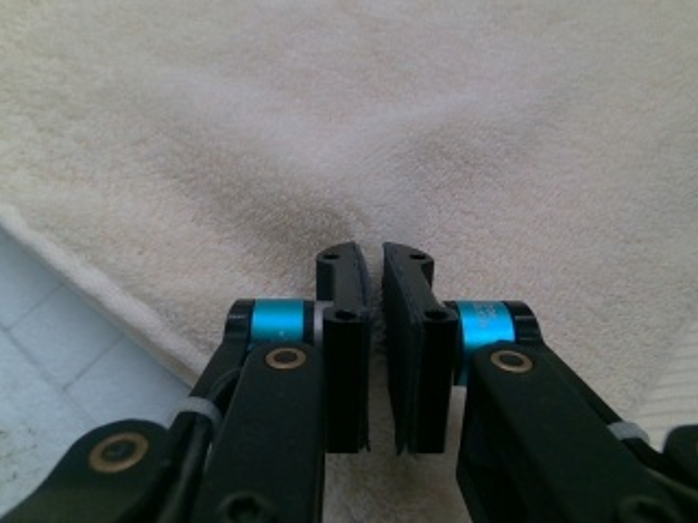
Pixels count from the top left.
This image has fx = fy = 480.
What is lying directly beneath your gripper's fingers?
A cream towel.
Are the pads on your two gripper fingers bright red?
No, they're black.
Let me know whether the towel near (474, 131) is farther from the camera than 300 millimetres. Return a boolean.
false
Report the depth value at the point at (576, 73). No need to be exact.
173 millimetres
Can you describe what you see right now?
My black gripper with blue metallic parts is over a cream-coloured towel, with a pale tiled surface visible at the lower left.
